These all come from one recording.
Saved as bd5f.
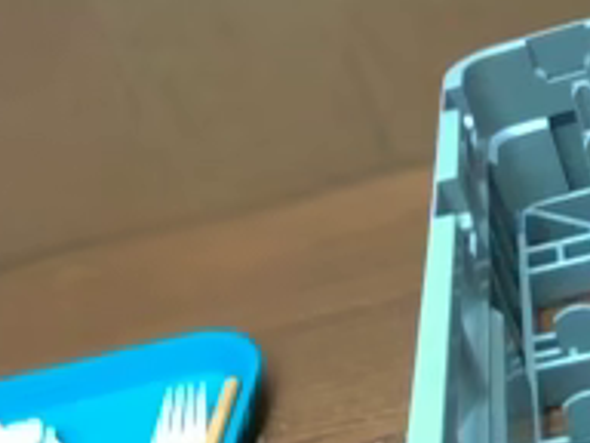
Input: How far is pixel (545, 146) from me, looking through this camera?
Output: About 0.48 m
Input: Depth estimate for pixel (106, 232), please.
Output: About 0.73 m
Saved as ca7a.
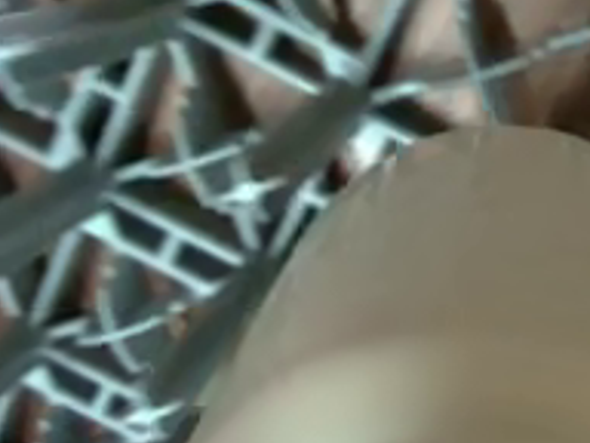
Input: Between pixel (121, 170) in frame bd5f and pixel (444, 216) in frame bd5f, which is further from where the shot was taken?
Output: Pixel (121, 170) in frame bd5f
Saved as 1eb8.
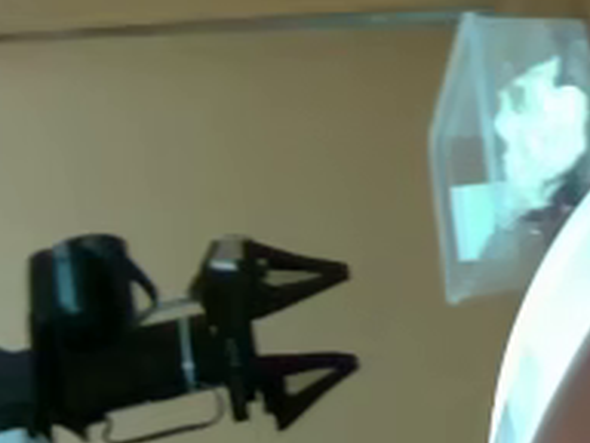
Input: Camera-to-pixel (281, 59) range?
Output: About 1.28 m
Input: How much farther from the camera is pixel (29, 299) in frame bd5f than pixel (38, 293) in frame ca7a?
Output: 0.39 m
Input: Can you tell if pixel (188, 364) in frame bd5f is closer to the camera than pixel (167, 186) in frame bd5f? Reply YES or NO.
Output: YES
